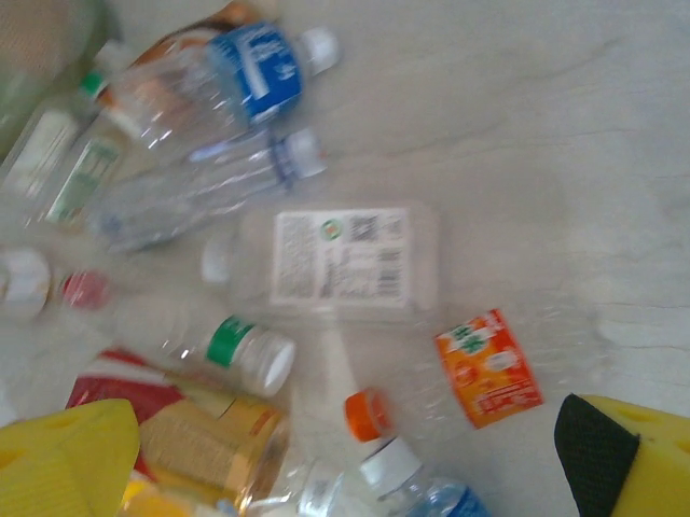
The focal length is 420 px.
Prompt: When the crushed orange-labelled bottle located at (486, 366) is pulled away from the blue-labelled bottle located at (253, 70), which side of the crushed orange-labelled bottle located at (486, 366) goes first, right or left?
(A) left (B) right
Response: B

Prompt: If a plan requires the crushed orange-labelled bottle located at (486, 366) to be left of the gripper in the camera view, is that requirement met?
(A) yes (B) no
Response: B

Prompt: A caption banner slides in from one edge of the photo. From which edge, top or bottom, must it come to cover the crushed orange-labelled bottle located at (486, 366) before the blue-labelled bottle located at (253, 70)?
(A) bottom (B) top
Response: A

